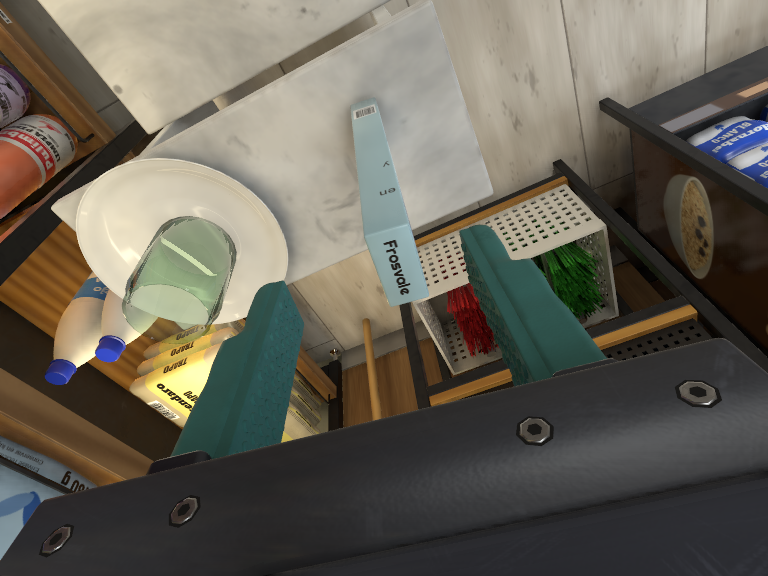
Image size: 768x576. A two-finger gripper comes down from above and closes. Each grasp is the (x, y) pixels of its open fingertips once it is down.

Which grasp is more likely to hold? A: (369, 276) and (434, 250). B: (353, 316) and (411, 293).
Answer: A

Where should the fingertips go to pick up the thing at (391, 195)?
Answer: [[354, 248], [431, 226]]

